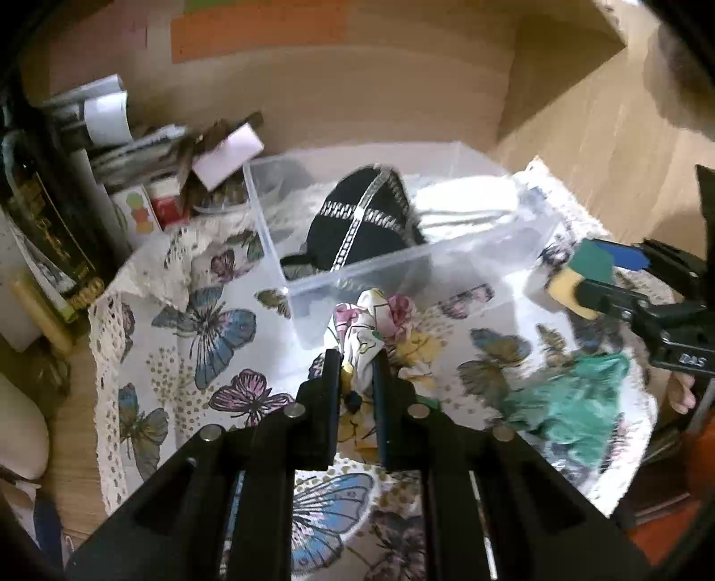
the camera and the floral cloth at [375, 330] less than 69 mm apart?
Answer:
No.
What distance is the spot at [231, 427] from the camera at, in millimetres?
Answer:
136 mm.
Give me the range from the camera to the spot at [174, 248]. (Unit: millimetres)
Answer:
187 mm.
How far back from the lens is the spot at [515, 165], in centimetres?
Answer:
40.6 cm.
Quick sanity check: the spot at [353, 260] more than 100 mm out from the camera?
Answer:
Yes.
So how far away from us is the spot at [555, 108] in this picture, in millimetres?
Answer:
281 mm.
